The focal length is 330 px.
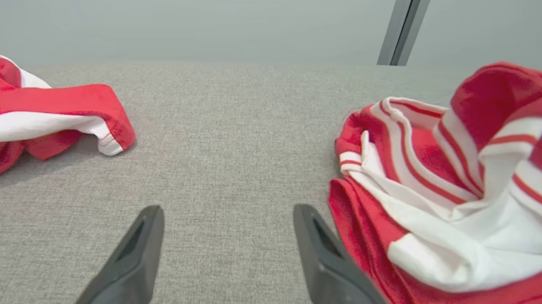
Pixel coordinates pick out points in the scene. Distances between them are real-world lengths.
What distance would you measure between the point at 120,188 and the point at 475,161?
0.636ft

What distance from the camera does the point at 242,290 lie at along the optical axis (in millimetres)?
146

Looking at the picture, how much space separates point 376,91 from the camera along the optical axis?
0.33 metres

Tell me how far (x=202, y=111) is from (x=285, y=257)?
15.6 cm

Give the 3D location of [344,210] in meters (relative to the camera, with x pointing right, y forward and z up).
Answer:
(0.041, 0.184, -0.033)

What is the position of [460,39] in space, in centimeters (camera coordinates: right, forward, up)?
(37.7, 70.7, 22.3)

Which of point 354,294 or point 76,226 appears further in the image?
point 76,226

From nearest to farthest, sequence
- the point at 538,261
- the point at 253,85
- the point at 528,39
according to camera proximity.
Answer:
the point at 538,261 < the point at 253,85 < the point at 528,39

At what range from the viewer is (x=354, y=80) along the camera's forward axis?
359 mm

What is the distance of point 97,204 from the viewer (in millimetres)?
179

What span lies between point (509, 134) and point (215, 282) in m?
0.14

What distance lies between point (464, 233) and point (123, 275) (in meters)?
0.13

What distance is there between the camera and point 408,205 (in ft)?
0.53

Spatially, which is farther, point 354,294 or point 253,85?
point 253,85

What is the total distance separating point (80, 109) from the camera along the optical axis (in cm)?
19.6

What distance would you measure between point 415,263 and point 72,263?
0.520ft

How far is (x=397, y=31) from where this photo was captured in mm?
683

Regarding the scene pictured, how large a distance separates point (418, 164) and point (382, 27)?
22.67 inches

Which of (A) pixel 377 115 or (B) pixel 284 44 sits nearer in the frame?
(A) pixel 377 115

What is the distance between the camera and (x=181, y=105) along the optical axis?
28.1cm

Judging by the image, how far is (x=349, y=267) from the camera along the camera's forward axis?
7.7 centimetres

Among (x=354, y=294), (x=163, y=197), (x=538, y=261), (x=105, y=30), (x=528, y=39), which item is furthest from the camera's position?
(x=528, y=39)

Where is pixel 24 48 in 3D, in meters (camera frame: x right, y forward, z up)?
(-0.490, 0.617, 0.211)
